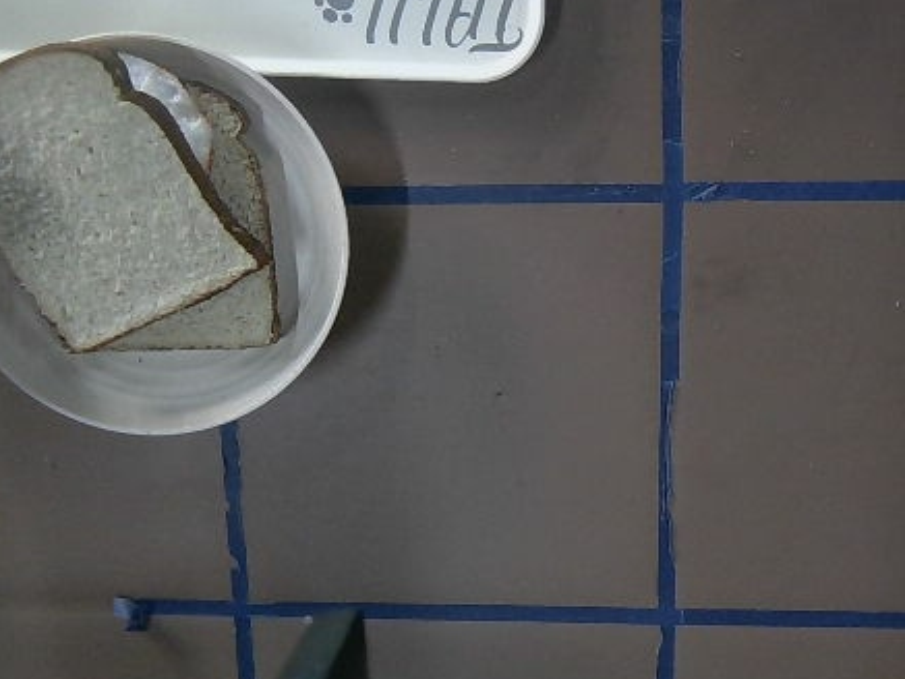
the plate at x=119, y=392 along-axis offset from the fingertips: 13.6 inches
sideways alignment to the plate at x=119, y=392: left by 10.2 inches
